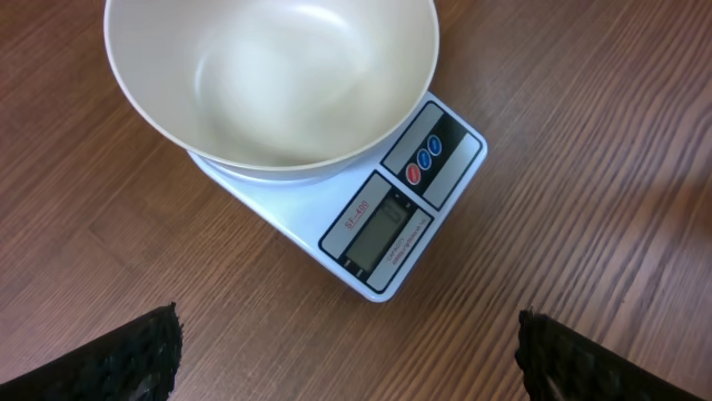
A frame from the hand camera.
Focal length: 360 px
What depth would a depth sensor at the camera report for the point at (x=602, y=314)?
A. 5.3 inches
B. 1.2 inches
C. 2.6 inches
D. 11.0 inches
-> D. 11.0 inches
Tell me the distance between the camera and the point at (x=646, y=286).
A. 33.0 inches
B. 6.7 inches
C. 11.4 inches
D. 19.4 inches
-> C. 11.4 inches
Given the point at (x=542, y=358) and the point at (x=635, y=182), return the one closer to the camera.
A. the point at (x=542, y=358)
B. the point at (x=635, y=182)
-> A. the point at (x=542, y=358)
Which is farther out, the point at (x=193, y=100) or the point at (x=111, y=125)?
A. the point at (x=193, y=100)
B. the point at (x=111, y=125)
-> B. the point at (x=111, y=125)
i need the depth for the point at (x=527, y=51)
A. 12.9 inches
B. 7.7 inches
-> A. 12.9 inches
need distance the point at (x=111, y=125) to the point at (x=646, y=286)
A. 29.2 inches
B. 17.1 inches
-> B. 17.1 inches
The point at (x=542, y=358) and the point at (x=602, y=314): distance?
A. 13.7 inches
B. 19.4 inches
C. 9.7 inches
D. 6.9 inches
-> C. 9.7 inches
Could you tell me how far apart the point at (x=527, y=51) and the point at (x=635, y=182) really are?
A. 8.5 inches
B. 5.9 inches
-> B. 5.9 inches
